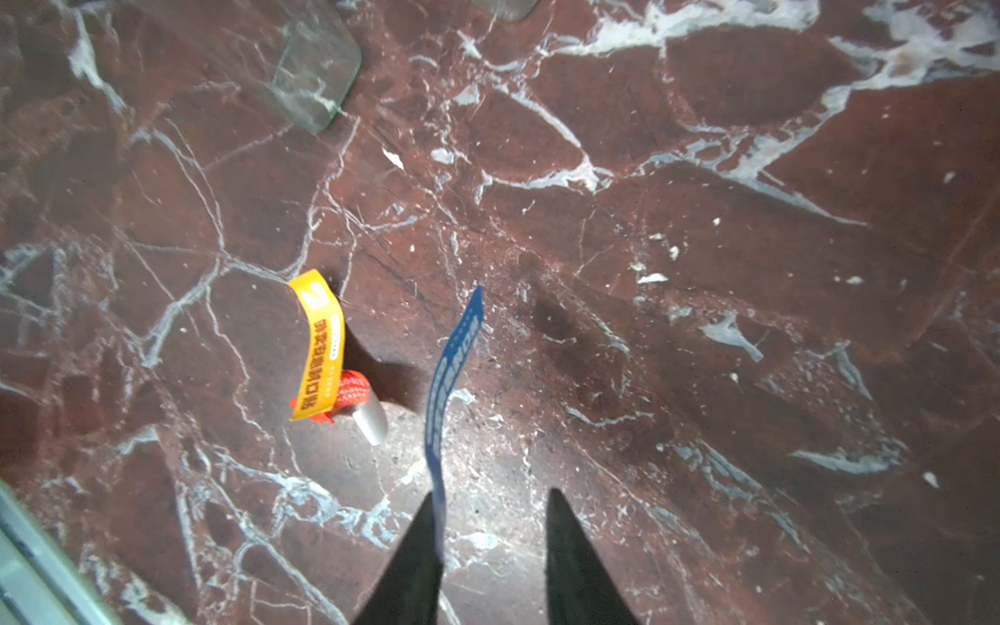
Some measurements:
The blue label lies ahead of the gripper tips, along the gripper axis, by 0.088 metres.
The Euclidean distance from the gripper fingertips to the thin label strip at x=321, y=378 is 0.114 metres.
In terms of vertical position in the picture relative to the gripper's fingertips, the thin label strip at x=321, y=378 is further up.
